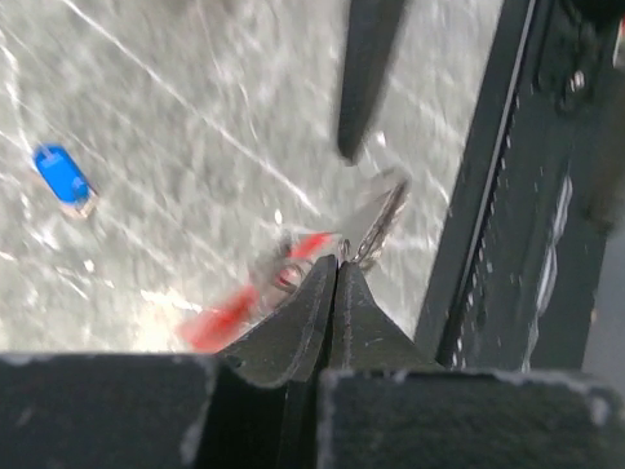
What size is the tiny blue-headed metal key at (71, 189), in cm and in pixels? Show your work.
Physical size ~ 6.0 cm
Edge pixels: (43, 145), (88, 215)
Size in pixels = sqrt((88 - 43)**2 + (215 - 145)**2) = 83 px
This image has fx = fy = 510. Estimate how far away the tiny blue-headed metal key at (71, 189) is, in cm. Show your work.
Distance from the camera = focal length * physical size / size in pixels = 510 * 6.0 / 83 = 36.9 cm
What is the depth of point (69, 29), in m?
0.38
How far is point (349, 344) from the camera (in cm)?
8.5
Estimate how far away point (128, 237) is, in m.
0.38
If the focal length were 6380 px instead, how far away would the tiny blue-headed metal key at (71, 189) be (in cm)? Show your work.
Distance from the camera = focal length * physical size / size in pixels = 6380 * 6.0 / 83 = 461.2 cm
